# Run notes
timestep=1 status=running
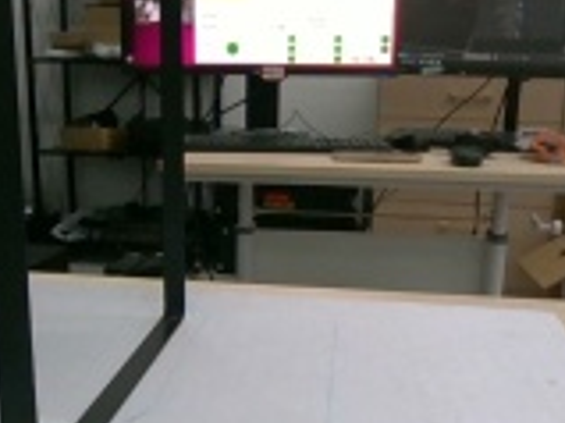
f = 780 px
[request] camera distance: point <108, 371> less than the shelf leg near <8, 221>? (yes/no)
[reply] No
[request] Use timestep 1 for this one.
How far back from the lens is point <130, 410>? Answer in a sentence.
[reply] Point <130, 410> has a depth from the camera of 0.307 metres.
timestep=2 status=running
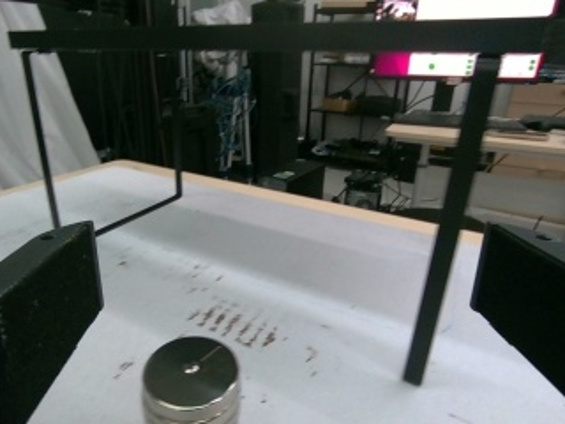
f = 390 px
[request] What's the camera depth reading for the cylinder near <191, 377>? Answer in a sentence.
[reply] Looking through the camera, the cylinder near <191, 377> is about 0.152 metres away.
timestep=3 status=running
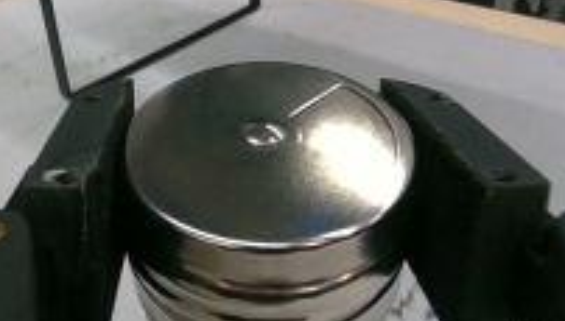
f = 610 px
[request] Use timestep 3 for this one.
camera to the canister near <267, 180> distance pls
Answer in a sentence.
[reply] The distance between the lens and the canister near <267, 180> is 0.078 metres.
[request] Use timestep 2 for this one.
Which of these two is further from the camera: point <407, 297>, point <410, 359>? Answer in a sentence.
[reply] Of point <407, 297> and point <410, 359>, the camera is farther from point <407, 297>.
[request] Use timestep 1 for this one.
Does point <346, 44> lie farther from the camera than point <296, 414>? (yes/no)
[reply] Yes
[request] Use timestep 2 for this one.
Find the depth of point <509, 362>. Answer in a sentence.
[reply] The camera is separated from point <509, 362> by 0.284 metres.
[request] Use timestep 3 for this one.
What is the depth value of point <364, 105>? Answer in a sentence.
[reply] From the lens, point <364, 105> is about 0.094 metres away.
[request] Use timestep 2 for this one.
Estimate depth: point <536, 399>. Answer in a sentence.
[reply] Point <536, 399> has a depth from the camera of 0.255 metres.
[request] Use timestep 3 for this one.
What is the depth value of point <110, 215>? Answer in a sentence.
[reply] Measured from the camera, point <110, 215> is 0.081 metres away.
